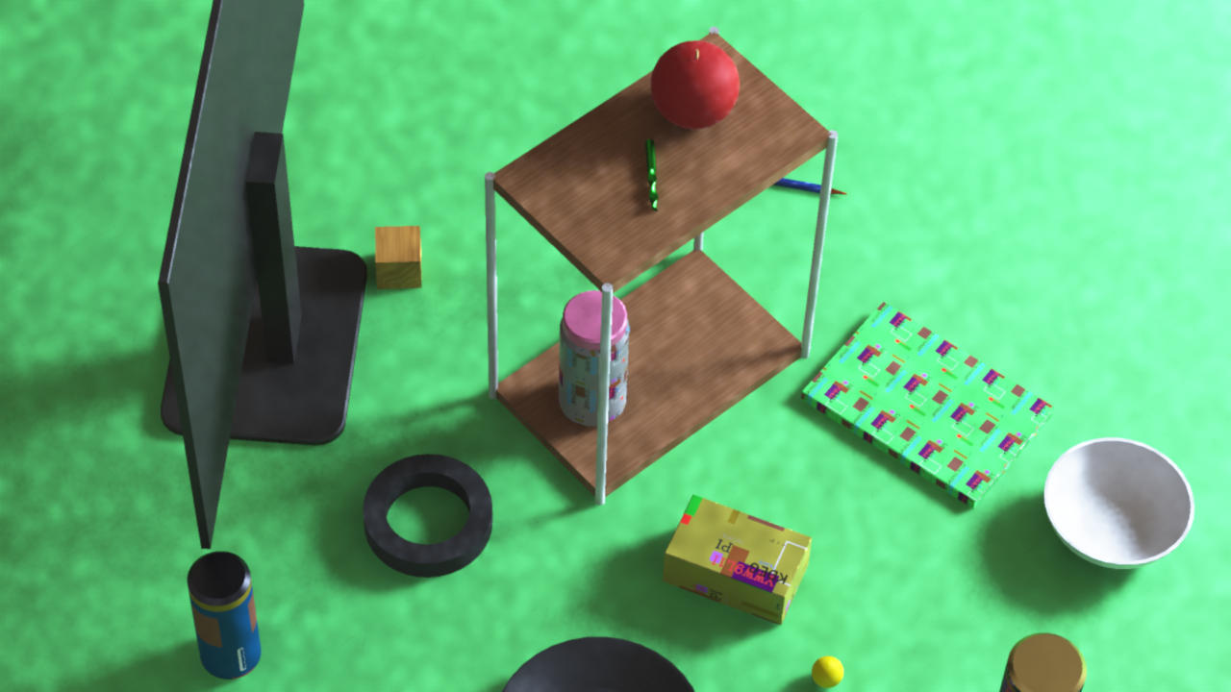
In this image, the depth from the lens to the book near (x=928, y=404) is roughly 2.85 meters.
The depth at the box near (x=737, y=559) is 2.70 meters.
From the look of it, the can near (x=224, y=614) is 2.58 meters from the camera.
